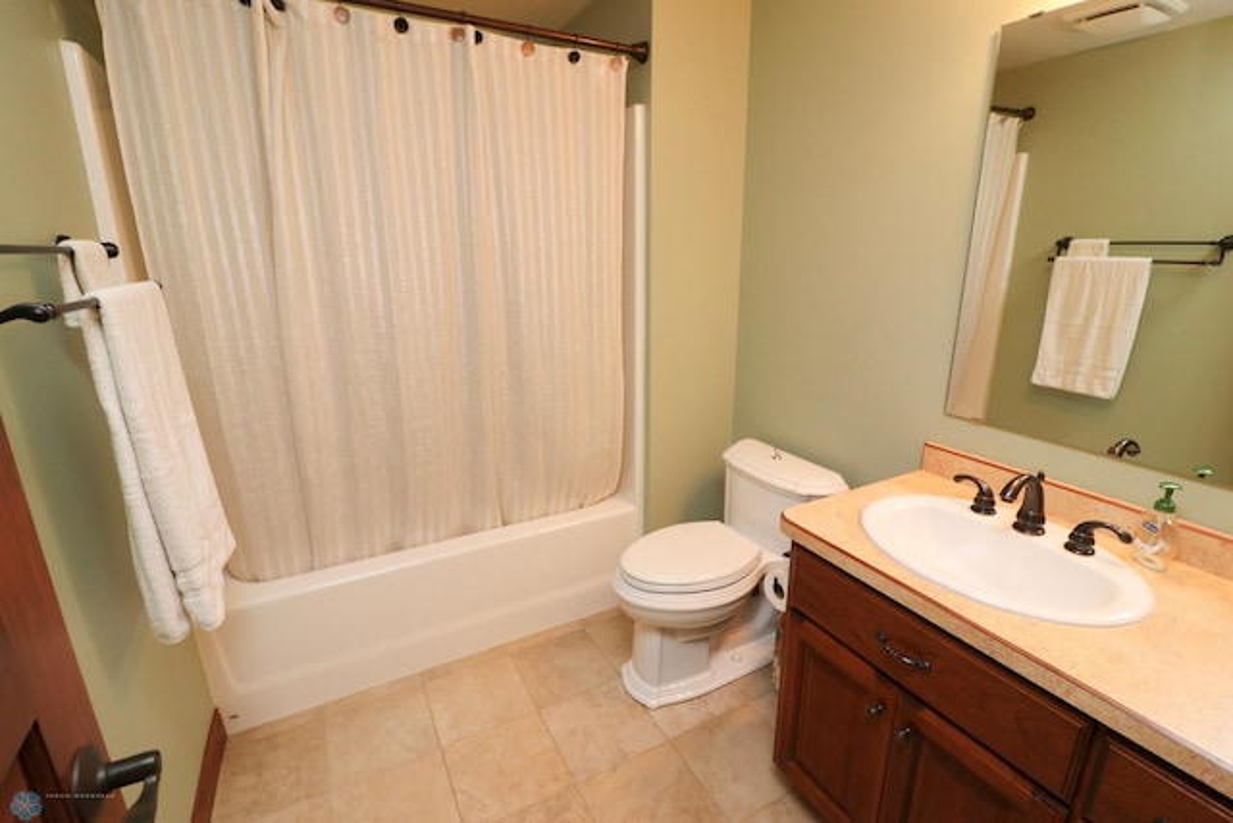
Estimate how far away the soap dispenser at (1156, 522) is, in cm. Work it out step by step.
Edges: (1162, 481), (1157, 571)
Actual size: about 18.2 cm
Size in pixels = sqrt((1162 - 1157)^2 + (571 - 481)^2) = 90 px
Focal length: about 560 px
Depth = focal length * actual size / size in pixels = 560 * 18.2 / 90 = 113.2 cm
